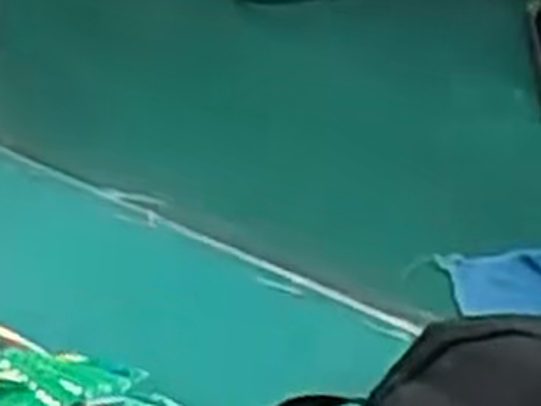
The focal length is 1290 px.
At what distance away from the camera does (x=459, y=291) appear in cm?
83.4

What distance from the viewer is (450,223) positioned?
1015mm

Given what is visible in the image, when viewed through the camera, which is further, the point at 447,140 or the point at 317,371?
the point at 447,140

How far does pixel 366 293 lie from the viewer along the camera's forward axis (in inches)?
32.19

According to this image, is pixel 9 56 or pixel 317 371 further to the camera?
pixel 9 56

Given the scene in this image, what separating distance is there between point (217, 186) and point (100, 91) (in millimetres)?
133

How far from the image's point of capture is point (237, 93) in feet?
3.506

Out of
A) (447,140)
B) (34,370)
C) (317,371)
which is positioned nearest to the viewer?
(34,370)

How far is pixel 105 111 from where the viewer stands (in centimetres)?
105.6

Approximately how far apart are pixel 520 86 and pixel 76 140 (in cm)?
35.3

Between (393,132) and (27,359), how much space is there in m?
0.558

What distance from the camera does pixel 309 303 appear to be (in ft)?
2.654

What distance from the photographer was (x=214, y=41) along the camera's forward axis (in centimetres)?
110.4

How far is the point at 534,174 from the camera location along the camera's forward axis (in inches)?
39.57

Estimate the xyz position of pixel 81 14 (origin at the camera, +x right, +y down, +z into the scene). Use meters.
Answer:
(-0.162, -0.162, 1.098)

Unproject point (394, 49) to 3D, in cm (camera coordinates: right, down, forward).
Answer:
(10.2, -12.7, 108.2)

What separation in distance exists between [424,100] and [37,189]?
0.328 m

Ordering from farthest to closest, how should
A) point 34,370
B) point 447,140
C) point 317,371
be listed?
1. point 447,140
2. point 317,371
3. point 34,370

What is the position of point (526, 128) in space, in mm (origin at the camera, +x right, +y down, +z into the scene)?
(192, -57, 1002)

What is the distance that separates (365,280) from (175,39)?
0.343m

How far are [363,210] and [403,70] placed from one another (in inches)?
5.10

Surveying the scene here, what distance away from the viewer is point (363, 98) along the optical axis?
3.434 feet

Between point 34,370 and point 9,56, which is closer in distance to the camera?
point 34,370
